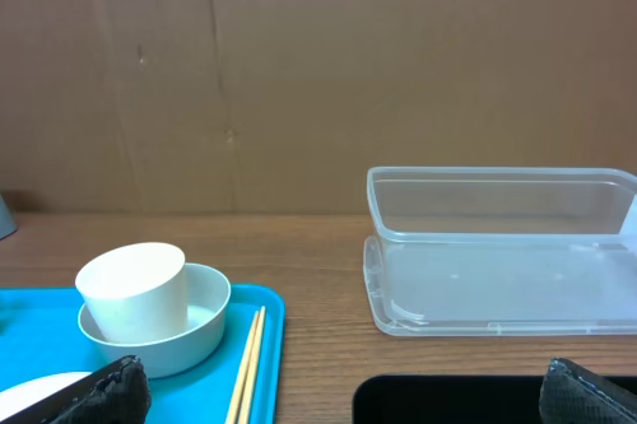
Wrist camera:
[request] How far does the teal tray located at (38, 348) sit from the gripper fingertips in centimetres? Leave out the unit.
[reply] 38.9
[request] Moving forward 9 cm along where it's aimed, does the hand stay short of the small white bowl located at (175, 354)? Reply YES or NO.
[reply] YES.
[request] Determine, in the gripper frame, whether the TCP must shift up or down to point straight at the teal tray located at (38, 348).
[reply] down
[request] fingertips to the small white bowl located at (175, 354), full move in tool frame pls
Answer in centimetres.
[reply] 13.3 left; 15.3 down; 17.9 forward
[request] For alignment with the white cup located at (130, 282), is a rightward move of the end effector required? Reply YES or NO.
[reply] NO.
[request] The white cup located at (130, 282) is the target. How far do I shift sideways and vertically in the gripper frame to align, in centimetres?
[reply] 16.3 left; 9.7 down
